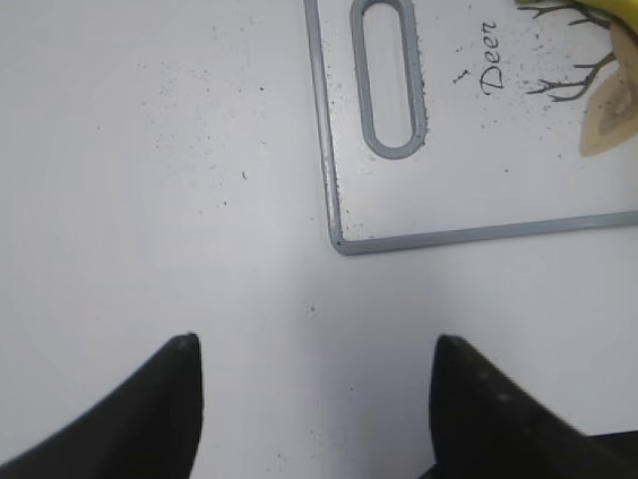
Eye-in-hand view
Q1. Is point (60,239) in excess of 51 cm from the lens?
A1. no

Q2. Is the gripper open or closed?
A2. Open

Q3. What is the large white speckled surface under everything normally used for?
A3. Putting things on

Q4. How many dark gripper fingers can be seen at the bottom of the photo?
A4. Two

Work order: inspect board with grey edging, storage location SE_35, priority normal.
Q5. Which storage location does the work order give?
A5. SE_35

